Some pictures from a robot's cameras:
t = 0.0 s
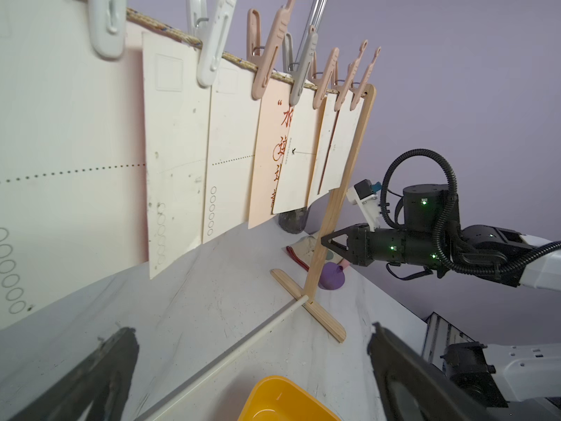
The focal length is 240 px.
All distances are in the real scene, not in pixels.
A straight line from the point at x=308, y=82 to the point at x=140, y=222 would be 0.23 m long.
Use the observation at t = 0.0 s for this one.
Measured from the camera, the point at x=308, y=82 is 0.27 m away.
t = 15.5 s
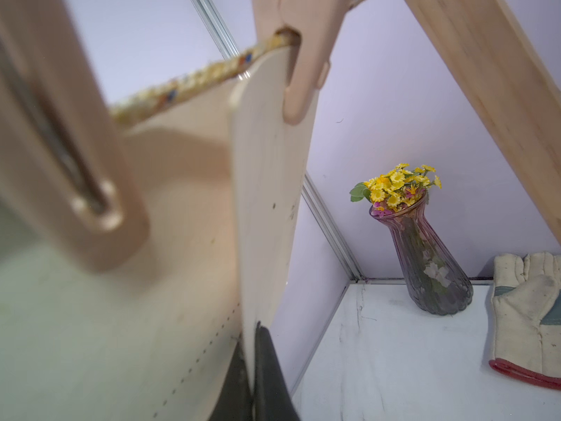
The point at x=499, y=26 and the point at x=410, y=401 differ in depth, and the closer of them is the point at x=499, y=26.
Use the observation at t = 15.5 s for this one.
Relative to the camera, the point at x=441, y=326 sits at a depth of 0.46 m.
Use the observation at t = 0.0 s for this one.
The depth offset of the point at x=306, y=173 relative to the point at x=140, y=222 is 0.19 m.
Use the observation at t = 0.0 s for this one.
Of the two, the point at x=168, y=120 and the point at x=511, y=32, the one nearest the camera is the point at x=168, y=120.
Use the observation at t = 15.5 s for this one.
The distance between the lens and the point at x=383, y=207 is 0.44 m.
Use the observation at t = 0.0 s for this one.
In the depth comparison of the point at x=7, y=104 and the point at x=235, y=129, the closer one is the point at x=7, y=104.
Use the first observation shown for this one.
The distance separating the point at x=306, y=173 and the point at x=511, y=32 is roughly 0.61 m.
